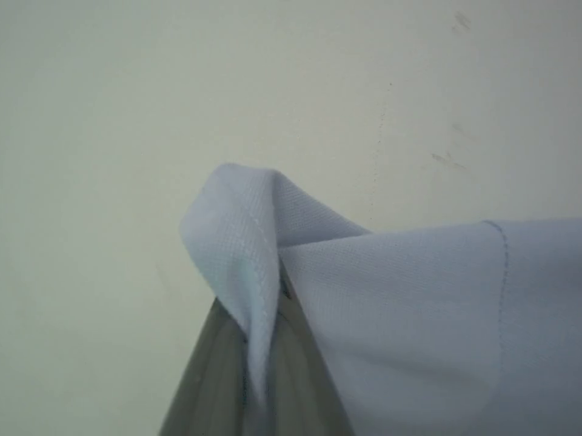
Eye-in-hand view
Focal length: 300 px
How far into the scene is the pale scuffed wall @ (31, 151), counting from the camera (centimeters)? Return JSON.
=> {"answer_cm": 27.7}
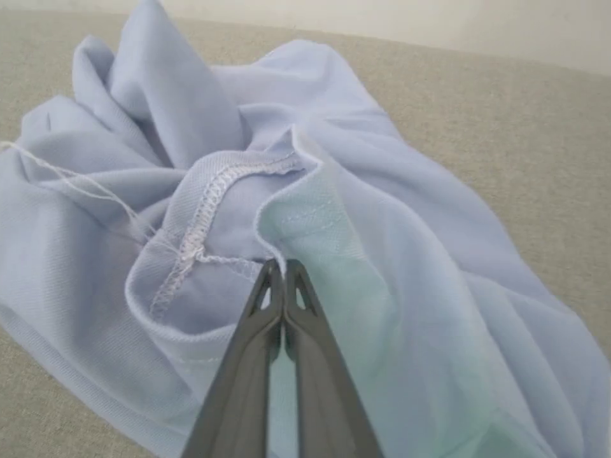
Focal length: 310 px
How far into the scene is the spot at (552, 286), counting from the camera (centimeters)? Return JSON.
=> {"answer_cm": 17.2}
